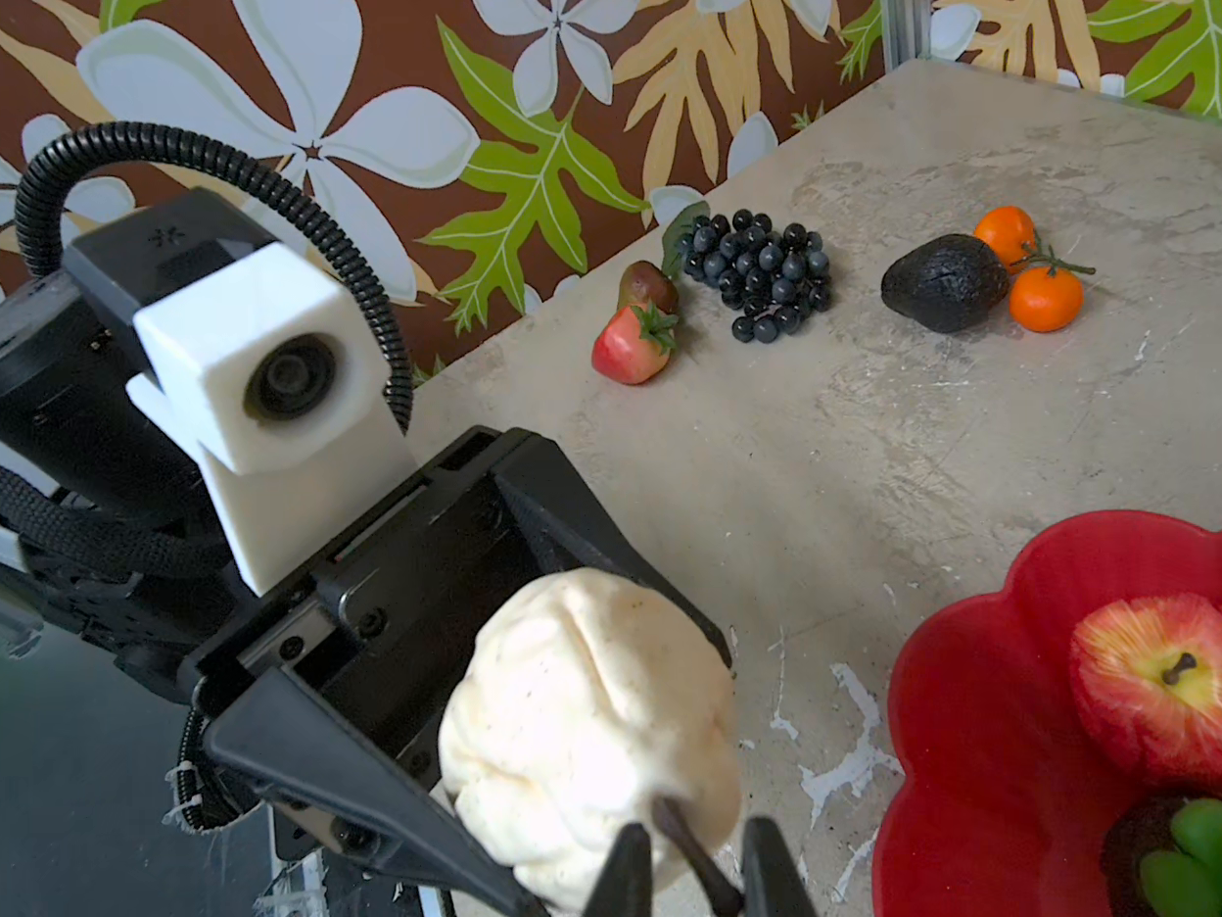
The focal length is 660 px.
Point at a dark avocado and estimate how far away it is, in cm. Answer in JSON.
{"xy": [942, 282], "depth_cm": 42.3}
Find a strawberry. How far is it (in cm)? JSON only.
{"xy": [634, 346], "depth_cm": 49.6}
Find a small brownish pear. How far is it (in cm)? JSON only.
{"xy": [643, 287], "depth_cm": 53.0}
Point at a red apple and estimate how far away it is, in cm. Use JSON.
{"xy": [1182, 689], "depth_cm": 23.2}
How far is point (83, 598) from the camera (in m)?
0.261
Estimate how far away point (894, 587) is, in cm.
35.9
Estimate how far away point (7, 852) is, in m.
0.432
